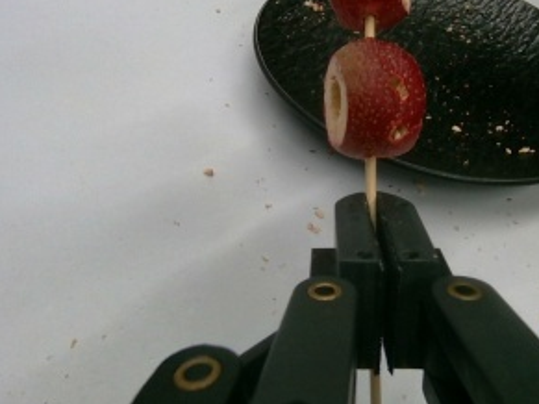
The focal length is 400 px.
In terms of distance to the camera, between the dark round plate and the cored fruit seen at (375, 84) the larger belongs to the dark round plate.
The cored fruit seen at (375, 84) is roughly 2.3 centimetres across.
